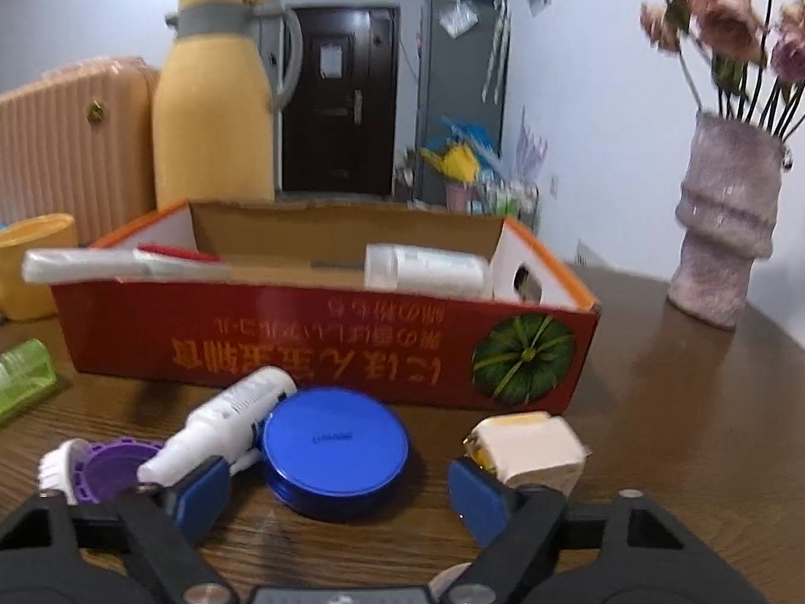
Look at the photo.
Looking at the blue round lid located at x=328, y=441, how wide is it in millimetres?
65 millimetres

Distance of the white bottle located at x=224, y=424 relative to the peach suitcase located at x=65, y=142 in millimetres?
455 millimetres

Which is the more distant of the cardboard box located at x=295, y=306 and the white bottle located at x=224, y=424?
The cardboard box

